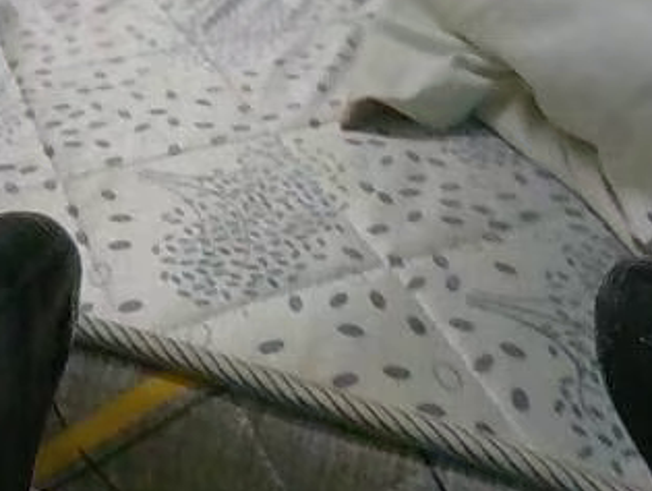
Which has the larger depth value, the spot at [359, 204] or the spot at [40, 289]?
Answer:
The spot at [359, 204].
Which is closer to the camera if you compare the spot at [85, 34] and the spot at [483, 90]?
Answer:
The spot at [483, 90].
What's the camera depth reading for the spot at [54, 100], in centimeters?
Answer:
40.2 centimeters.
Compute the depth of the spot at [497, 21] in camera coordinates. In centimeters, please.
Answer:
35.3 centimeters.
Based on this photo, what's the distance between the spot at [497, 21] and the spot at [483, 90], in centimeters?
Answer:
4.0 centimeters.
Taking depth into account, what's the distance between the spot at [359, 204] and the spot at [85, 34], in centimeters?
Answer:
21.2 centimeters.
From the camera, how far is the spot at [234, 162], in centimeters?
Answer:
36.6 centimeters.
